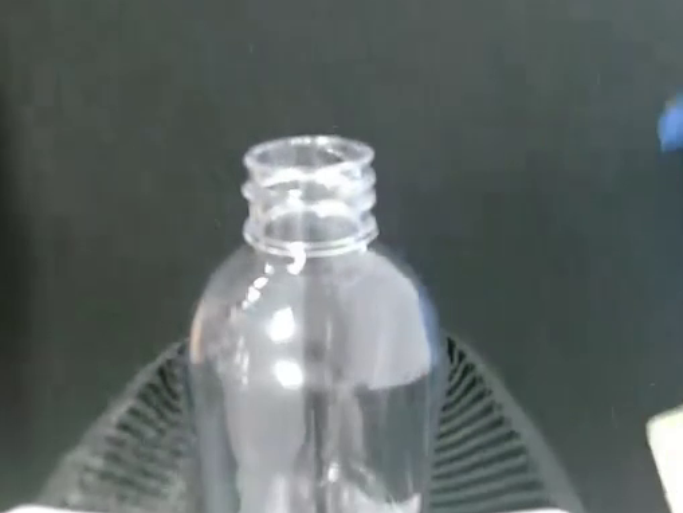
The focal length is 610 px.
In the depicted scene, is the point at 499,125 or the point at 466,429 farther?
the point at 499,125

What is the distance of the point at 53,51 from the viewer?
10.78 inches

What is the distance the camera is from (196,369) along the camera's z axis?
10.4 cm

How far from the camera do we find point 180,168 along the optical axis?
10.77 inches

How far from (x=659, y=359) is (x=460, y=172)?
132mm

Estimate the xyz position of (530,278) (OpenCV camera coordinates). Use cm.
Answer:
(9.1, 1.1, 29.2)

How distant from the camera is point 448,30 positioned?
30.7 centimetres

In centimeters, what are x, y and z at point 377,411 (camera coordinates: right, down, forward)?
(0.6, 2.6, 10.1)

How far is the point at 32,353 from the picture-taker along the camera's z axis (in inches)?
9.90

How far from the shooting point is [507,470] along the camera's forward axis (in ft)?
0.280

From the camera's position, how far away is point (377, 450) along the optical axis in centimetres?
10.1

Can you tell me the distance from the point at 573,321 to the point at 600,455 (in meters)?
0.062

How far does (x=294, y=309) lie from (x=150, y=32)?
0.228m

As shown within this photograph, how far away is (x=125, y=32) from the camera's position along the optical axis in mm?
281

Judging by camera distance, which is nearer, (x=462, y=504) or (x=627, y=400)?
(x=462, y=504)

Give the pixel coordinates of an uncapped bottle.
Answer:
(310, 195)

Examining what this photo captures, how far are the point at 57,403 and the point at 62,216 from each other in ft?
0.254
